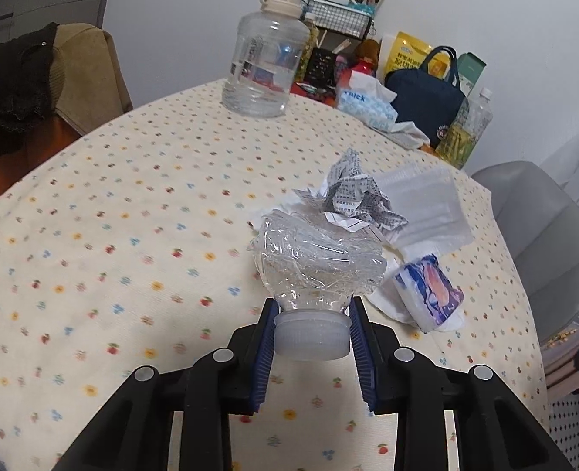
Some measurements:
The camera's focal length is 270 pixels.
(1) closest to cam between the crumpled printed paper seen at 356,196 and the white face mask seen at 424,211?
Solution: crumpled printed paper
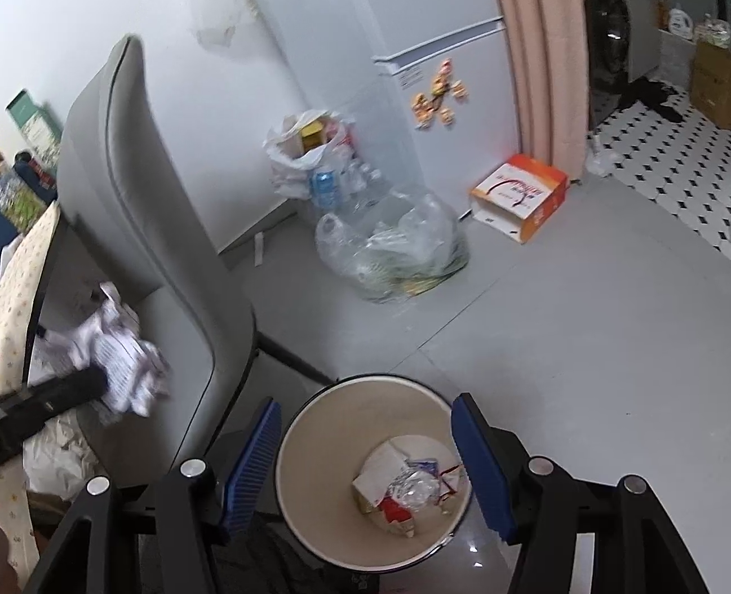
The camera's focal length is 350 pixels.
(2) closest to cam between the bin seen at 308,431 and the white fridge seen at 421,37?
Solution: bin
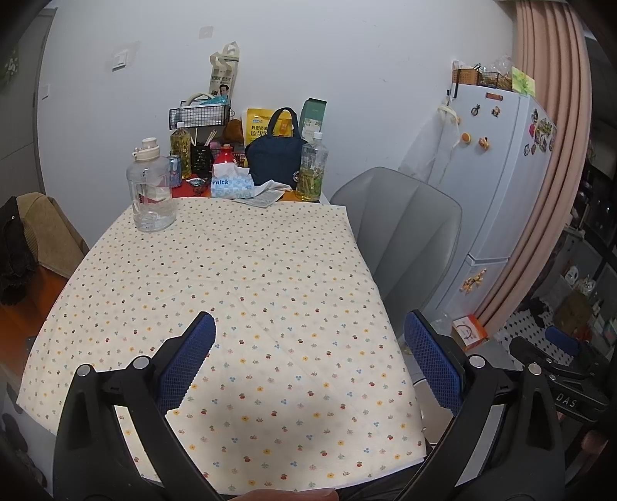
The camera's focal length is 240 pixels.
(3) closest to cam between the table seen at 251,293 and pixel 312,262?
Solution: table seen at 251,293
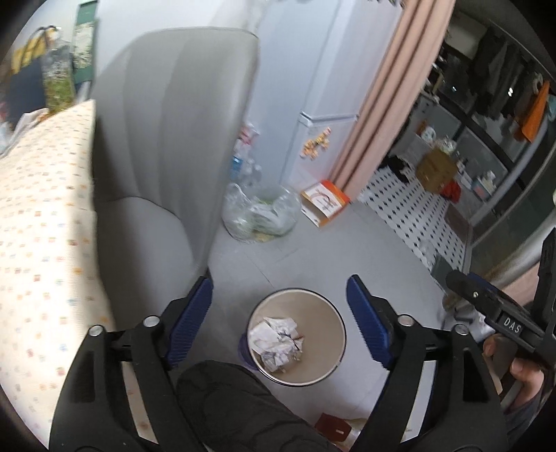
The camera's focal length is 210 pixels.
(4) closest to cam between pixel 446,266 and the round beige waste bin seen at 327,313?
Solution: round beige waste bin seen at 327,313
